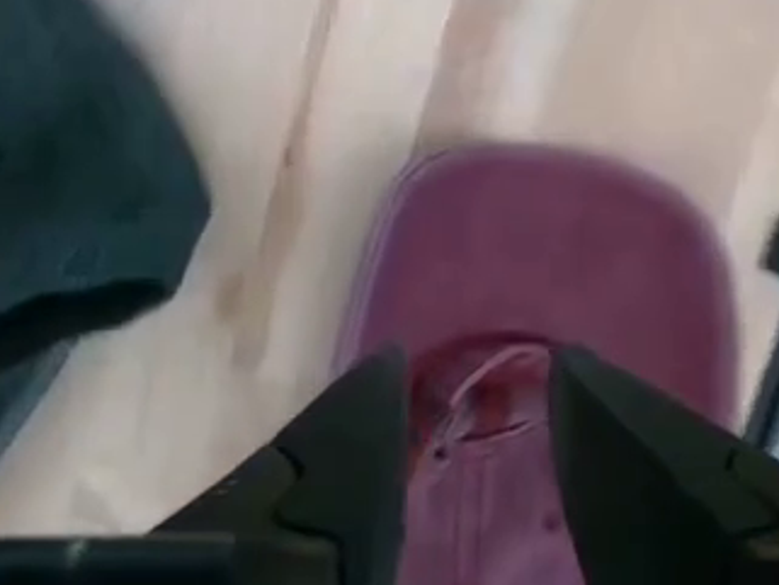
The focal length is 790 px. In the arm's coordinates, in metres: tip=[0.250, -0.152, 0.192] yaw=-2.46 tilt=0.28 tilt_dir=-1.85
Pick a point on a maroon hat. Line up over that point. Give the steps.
Maroon hat: pixel (542, 248)
Where the gripper would land: (308, 186)
Error right in the picture ≈ 0.092 m
Error up in the picture ≈ -0.027 m
Picture right, in the arm's axes = (cos(yaw), sin(yaw)) = (cos(-2.46), sin(-2.46)) = (-0.777, -0.630)
Picture up, in the arm's axes = (-sin(yaw), cos(yaw)) = (0.630, -0.777)
Move = error right × picture right + error up × picture up = 0.092 × (-0.777, -0.630) + (-0.027) × (0.630, -0.777) = (-0.088, -0.037) m
New position = tip + move = (0.250, -0.152) + (-0.088, -0.037) = (0.162, -0.189) m
Distance to move = √((-0.088)² + (-0.037)²) = 0.095 m
Already lined up (within 0.02 m)? 0.095 ≥ 0.02, so no
